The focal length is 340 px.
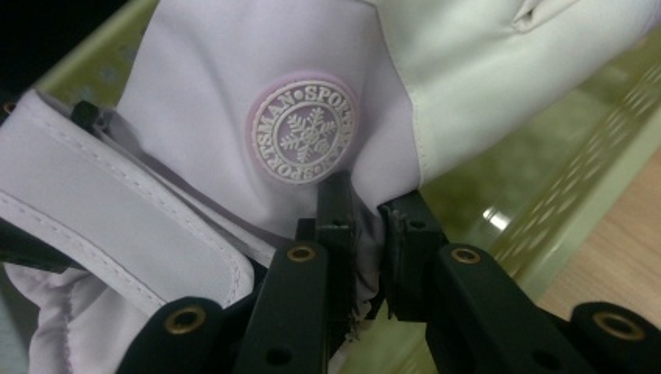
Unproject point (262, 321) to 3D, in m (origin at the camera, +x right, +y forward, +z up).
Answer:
(-0.011, 0.053, -0.021)

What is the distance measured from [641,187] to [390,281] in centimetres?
16.1

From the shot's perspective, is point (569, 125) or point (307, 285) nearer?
point (307, 285)

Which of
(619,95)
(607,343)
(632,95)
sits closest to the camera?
(607,343)

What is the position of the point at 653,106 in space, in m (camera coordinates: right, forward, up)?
(0.101, 0.105, 0.025)

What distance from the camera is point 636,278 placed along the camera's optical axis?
0.153m

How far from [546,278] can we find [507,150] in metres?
0.115

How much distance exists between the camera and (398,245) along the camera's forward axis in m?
0.081

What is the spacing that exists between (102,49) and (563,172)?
24.1cm

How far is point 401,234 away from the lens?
0.080m

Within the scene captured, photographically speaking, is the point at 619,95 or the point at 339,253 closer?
the point at 339,253

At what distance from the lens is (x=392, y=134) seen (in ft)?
0.293

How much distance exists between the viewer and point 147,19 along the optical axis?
0.561ft

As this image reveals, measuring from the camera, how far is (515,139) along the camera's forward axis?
186mm

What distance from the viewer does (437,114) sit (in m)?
0.086

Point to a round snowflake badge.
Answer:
(304, 130)

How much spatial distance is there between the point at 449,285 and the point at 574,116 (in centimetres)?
17.1

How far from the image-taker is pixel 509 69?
81 millimetres
